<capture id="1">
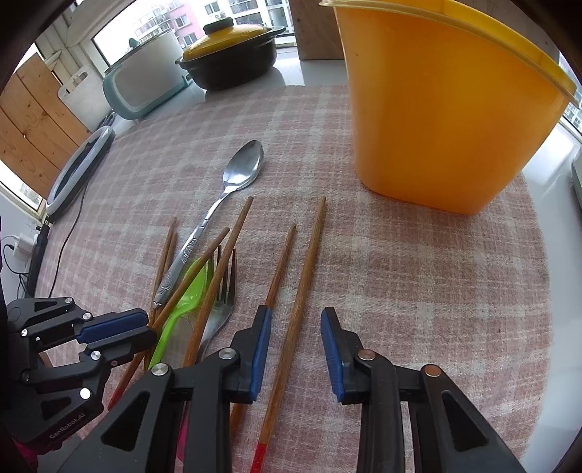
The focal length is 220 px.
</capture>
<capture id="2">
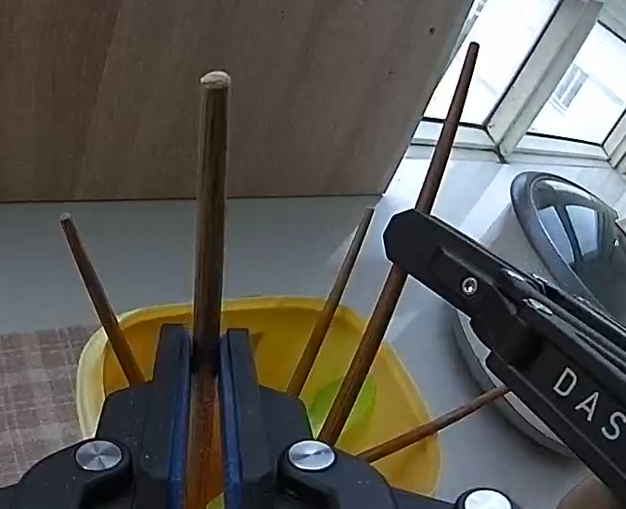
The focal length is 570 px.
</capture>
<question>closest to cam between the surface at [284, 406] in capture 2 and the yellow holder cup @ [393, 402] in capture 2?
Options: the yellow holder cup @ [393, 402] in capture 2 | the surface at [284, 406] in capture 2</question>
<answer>the surface at [284, 406] in capture 2</answer>
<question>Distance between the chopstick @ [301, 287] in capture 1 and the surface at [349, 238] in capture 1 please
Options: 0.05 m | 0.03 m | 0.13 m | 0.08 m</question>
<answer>0.05 m</answer>
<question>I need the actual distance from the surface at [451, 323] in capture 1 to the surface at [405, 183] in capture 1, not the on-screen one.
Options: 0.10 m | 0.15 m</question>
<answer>0.10 m</answer>
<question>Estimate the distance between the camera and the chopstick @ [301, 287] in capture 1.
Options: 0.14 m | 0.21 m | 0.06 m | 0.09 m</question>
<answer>0.14 m</answer>
